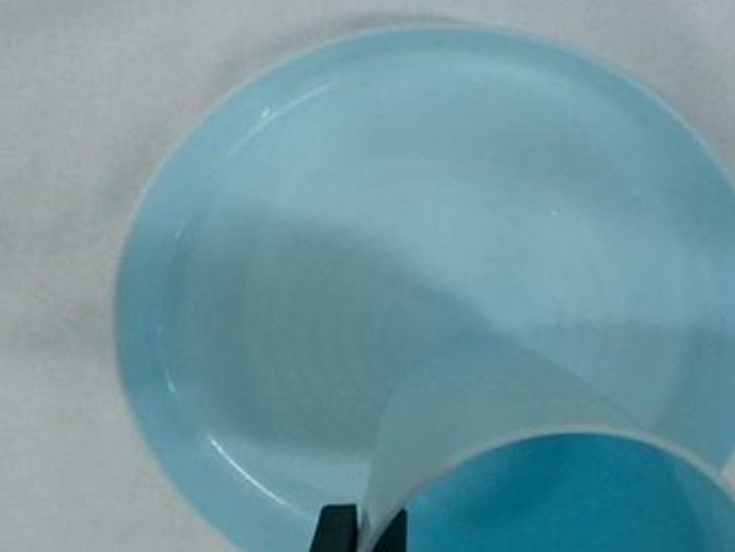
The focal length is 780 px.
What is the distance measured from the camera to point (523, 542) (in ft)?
0.703

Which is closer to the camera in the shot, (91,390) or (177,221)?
(177,221)

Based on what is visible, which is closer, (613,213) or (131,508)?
(613,213)

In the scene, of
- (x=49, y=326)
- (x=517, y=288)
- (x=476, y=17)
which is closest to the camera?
(x=476, y=17)

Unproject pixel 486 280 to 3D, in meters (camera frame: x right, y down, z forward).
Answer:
(0.034, 0.001, 0.222)

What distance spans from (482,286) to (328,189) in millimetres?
52

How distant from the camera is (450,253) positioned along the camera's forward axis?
220 mm

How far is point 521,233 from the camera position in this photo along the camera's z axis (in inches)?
8.52

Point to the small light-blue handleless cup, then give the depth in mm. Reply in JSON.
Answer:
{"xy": [605, 550], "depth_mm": 190}

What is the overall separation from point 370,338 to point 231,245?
0.159 feet

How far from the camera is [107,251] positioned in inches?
9.22

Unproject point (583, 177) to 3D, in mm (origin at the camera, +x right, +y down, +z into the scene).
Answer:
(59, -27, 210)

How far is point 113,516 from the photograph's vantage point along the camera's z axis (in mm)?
271

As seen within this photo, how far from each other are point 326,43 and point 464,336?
9.1cm

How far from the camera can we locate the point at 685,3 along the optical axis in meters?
0.195

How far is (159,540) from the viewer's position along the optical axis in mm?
273

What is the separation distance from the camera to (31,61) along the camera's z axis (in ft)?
0.707

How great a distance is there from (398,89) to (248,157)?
45 mm
